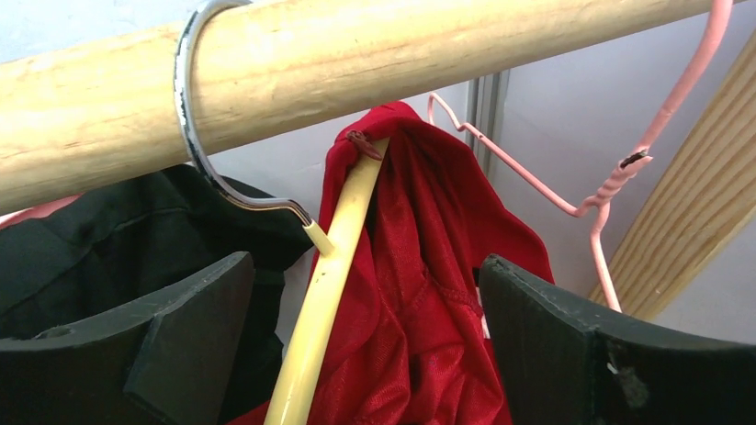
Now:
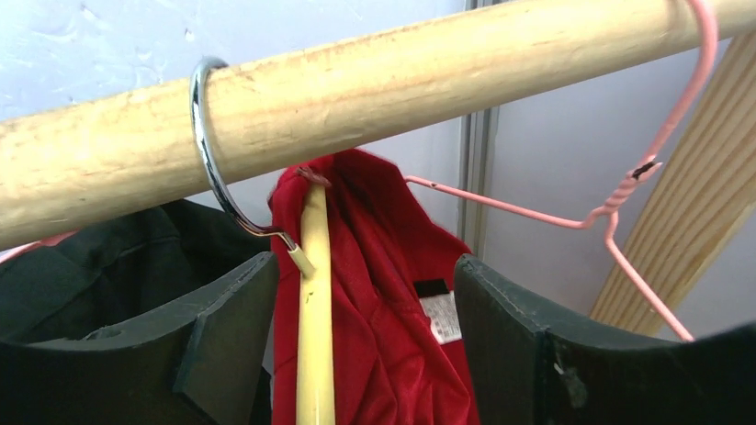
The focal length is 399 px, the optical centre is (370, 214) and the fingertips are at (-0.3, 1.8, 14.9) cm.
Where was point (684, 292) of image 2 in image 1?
[694, 274]
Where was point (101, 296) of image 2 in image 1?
[87, 276]
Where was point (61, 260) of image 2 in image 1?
[46, 235]
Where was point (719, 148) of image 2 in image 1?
[748, 121]
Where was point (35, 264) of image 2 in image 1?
[18, 239]
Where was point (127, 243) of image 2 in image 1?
[124, 216]
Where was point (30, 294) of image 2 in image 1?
[7, 273]
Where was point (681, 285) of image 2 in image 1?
[691, 267]
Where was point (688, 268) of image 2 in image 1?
[700, 250]
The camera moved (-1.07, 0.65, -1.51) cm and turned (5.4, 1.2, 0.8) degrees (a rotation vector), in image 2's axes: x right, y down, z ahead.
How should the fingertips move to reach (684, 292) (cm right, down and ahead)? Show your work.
Same point in image 1: (694, 274)
Lens distortion: small
With the camera's turn undone = (694, 274) rotated by (-5.4, -1.2, -0.8) degrees = (687, 307)
Shift in y = 307 − 292 = 15 px
Pixels from centre = 307 − 214 = 93 px
Depth = (focal length × move down − pixels from centre × move ahead) ÷ shift = (399 × 0.65 − 93 × (-1.51)) ÷ 15 = (259.35 − (-140.43)) ÷ 15 = 399.78 ÷ 15 = 26.7 cm
Right of the camera ≈ 21.4 cm
Down from the camera ≈ 5.3 cm
From the fingertips = (right, down, depth) − fingertips = (21.4, 5.3, 26.7) − (-0.3, 1.8, 14.9) = (21.7, 3.5, 11.8) cm
Between the fingers? no
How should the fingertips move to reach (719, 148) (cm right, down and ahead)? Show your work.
Same point in image 1: (748, 121)
Lens distortion: small
With the camera's turn undone = (748, 121) rotated by (-5.4, -1.2, -0.8) degrees = (725, 156)
Shift in y = 156 − 148 = 8 px, too small to triangulate
Depth by eye ≈ 21.0 cm
Right of the camera ≈ 18.7 cm
Down from the camera ≈ -3.5 cm
From the fingertips = (right, down, depth) − fingertips = (18.7, -3.5, 21.0) − (-0.3, 1.8, 14.9) = (19.0, -5.3, 6.1) cm
Between the fingers? no
